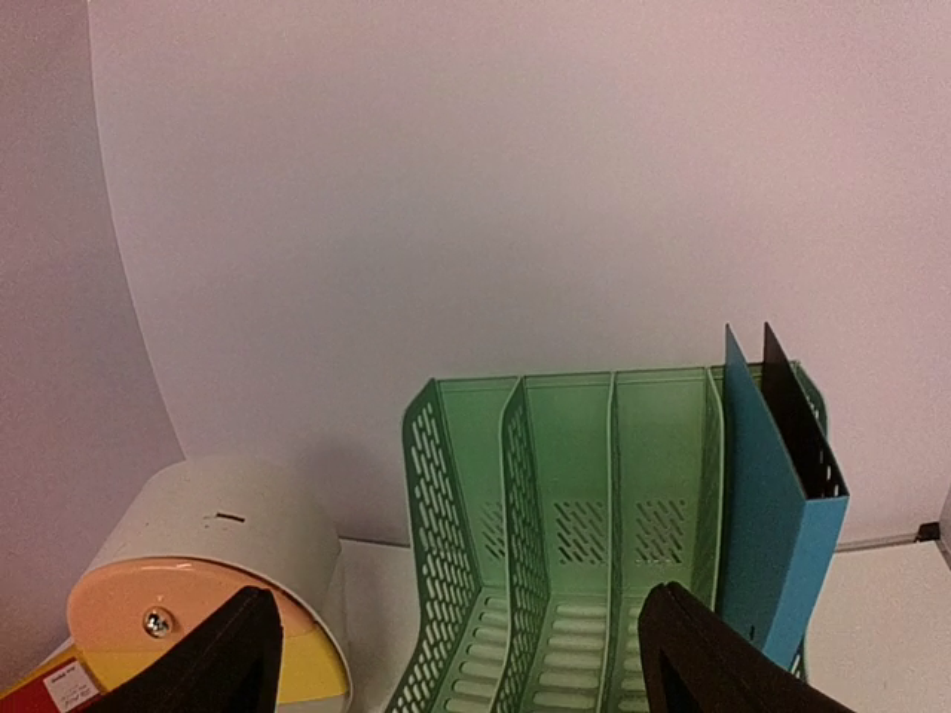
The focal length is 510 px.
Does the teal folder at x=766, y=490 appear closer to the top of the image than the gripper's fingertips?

Yes

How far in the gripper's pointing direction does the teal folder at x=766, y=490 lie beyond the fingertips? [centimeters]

11.2 centimeters

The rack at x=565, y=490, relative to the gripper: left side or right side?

Right

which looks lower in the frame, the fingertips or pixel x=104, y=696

Pixel x=104, y=696

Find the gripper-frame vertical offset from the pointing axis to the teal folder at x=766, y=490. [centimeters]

Down 7.6 centimeters

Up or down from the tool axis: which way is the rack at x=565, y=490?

Down

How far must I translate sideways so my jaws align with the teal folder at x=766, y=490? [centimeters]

Right 15.9 centimeters

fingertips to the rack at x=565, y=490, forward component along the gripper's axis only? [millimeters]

303 millimeters

